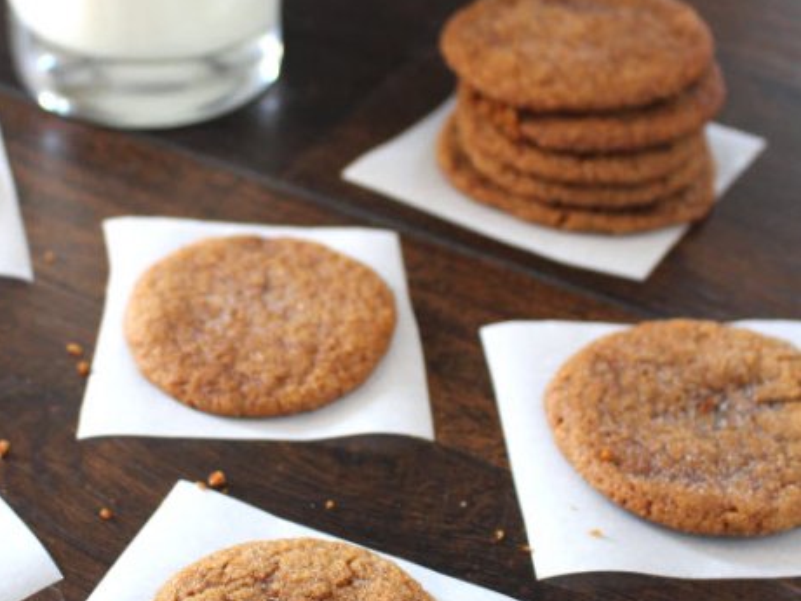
### What distance is the stack of cookie from the camera at, in centimetres? Number only.
57.0

